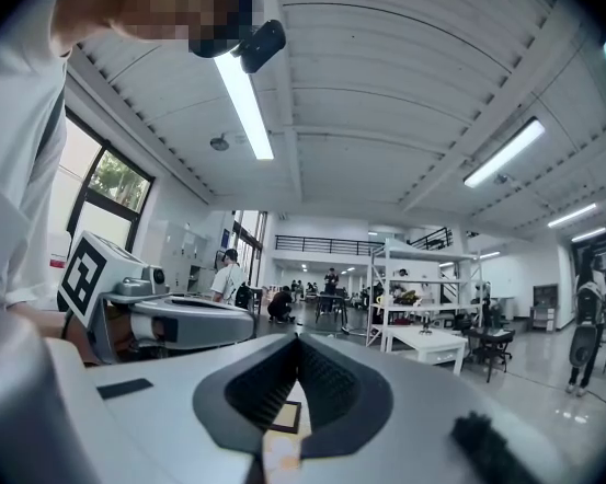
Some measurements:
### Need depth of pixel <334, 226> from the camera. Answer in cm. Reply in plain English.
Pixel <334, 226> lies at roughly 499.7 cm from the camera.

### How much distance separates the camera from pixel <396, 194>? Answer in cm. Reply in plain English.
Pixel <396, 194> lies at roughly 272.1 cm from the camera.

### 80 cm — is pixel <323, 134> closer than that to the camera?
No

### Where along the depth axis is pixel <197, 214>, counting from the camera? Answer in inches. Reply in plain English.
From the lens, pixel <197, 214> is about 115.0 in away.

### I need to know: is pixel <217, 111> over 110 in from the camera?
No

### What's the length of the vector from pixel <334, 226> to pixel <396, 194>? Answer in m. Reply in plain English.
Measured in 3D, the distance from pixel <334, 226> to pixel <396, 194> is 2.411 m.

